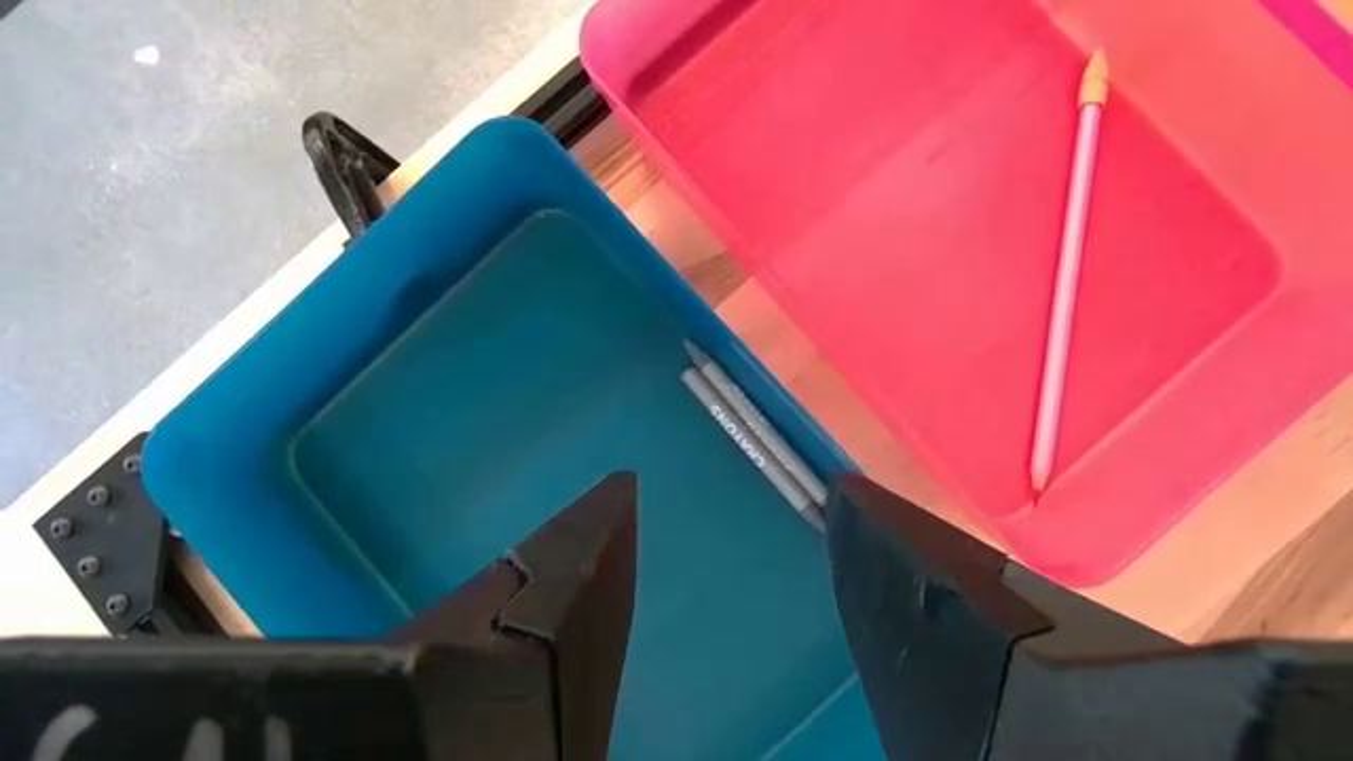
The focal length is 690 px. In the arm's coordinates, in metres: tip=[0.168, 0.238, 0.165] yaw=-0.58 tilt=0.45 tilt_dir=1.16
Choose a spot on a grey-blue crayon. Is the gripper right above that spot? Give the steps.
Grey-blue crayon: at (726, 415)
Spot straight below the gripper: (742, 471)
Gap right in the picture ~ -0.007 m
Gap up in the picture ~ 0.023 m
Picture right, in the arm's axes = (cos(yaw), sin(yaw)) = (cos(-0.58), sin(-0.58)) = (0.836, -0.548)
Picture up, in the arm's axes = (-sin(yaw), cos(yaw)) = (0.548, 0.836)
Move = gap right * picture right + gap up * picture up = -0.007 * (0.836, -0.548) + 0.023 * (0.548, 0.836) = (0.007, 0.023) m
Goal = tip + move = (0.168, 0.238) + (0.007, 0.023) = (0.175, 0.261) m
Length of the move = sqrt(0.007**2 + 0.023**2) = 0.024 m
Lined up (within 0.02 m)? 0.024 >= 0.02, so no
